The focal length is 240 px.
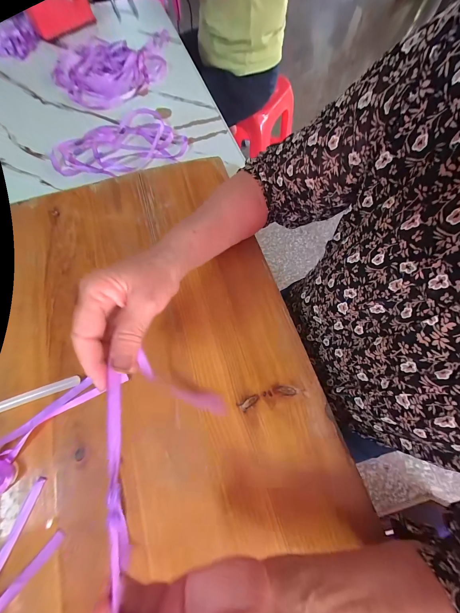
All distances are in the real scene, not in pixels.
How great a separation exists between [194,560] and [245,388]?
0.156 m

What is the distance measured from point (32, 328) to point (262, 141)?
4.289 ft

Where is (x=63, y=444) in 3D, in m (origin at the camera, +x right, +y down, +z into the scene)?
(-0.182, 0.151, 0.266)

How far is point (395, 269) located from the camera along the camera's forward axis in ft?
0.687

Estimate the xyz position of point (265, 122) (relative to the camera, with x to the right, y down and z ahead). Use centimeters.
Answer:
(15.1, -78.4, 103.7)

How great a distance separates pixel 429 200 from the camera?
0.576 feet

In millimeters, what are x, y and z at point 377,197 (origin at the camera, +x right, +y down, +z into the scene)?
(136, -101, 224)

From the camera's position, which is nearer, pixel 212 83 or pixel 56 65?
pixel 56 65

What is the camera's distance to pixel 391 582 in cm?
17.3

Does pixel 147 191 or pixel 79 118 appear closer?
pixel 147 191

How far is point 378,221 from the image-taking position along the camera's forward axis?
0.722ft

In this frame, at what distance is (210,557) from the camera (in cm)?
22.0

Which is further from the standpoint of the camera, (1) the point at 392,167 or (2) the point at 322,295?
(2) the point at 322,295

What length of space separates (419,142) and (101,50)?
826 millimetres

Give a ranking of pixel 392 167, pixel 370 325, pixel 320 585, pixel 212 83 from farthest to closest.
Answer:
pixel 212 83, pixel 370 325, pixel 392 167, pixel 320 585

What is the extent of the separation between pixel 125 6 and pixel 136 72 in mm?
420

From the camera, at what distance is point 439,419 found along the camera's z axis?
0.191 meters

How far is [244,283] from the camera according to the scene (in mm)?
335

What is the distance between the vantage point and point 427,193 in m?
0.178

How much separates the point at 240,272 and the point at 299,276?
930mm

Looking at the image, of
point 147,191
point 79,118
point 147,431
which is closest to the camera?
point 147,431

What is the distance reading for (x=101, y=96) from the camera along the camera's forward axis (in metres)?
0.558

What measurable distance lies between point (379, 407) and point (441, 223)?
7.10 inches
